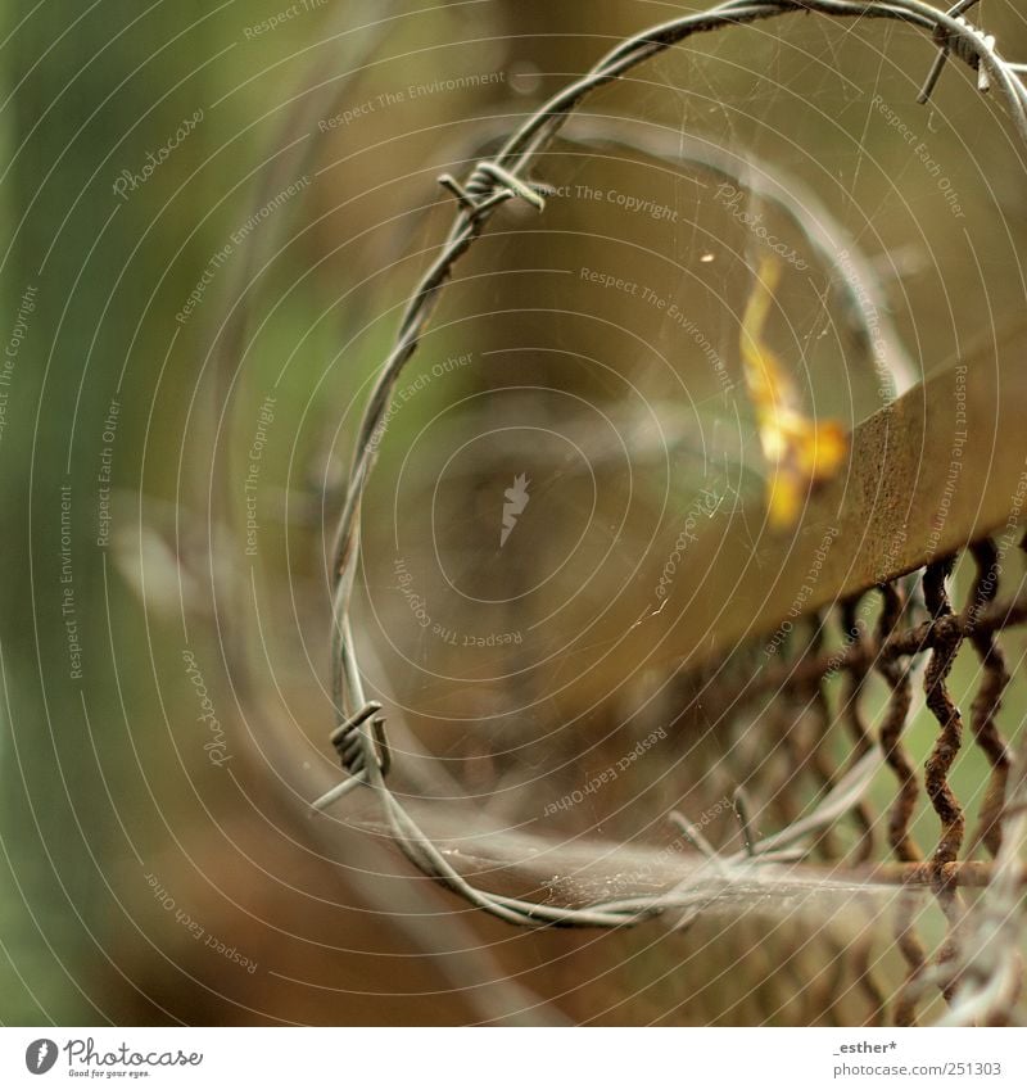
Input: Measure how far the twisted wire knot at (x=491, y=189) and point (x=568, y=34) are from each other.
Output: Somewhere around 66 millimetres.
Input: Depth reading at the twisted wire knot at (x=491, y=189)?
Output: Its depth is about 379 millimetres.
Input: please estimate depth for the yellow leaf
Output: It's 381 millimetres away.
